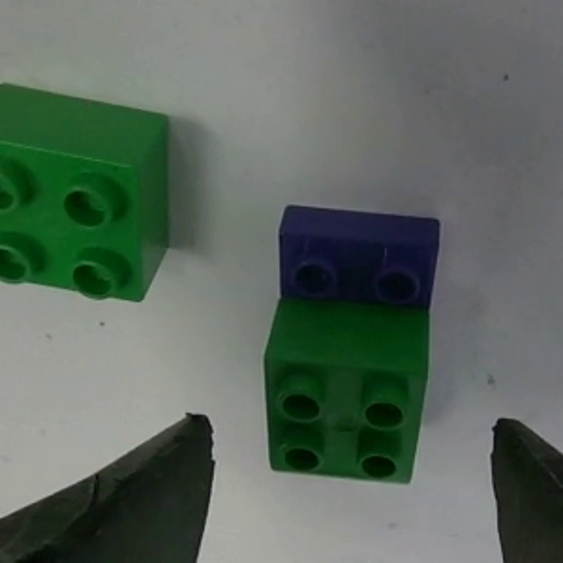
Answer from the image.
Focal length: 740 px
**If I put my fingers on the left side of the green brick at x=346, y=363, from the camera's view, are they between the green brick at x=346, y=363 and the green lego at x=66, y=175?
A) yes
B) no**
A)

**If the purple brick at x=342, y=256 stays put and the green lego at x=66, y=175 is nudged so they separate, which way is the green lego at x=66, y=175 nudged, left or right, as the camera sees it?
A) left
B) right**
A)

